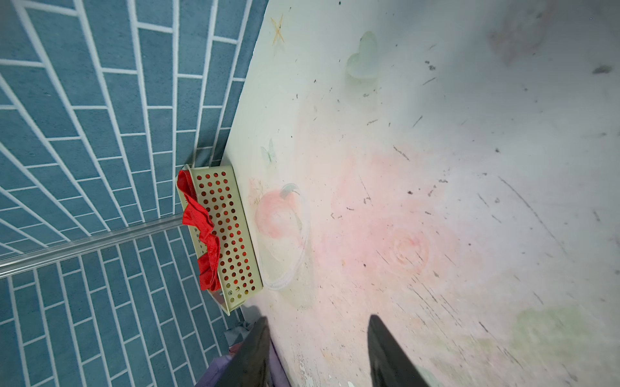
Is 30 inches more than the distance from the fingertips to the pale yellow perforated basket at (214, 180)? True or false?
true

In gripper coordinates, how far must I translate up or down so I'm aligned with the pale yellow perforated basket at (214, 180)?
2.8 inches down

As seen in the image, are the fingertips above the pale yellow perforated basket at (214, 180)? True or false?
false

